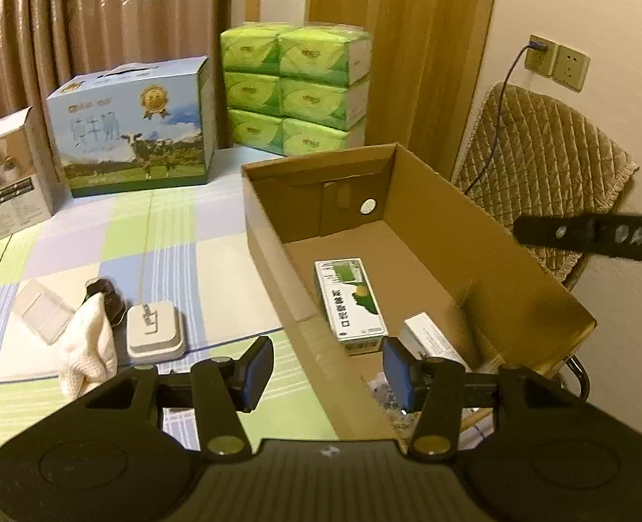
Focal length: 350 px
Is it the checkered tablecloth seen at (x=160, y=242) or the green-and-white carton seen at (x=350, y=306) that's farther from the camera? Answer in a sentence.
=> It's the checkered tablecloth.
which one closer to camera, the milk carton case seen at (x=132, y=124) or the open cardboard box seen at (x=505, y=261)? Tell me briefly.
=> Looks like the open cardboard box.
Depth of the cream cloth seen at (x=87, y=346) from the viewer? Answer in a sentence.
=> It's about 11.0 in away.
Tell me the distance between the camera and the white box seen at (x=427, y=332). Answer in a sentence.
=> I'd say 13.4 in.
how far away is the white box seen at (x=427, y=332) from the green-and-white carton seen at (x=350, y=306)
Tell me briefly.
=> Straight line: 3.4 in.
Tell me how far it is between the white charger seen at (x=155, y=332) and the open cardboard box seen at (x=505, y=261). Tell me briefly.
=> Just about 14.5 in.
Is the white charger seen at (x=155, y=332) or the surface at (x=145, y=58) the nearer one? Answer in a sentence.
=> The white charger seen at (x=155, y=332) is closer to the camera.
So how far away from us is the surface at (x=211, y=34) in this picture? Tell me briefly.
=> About 44.9 in.
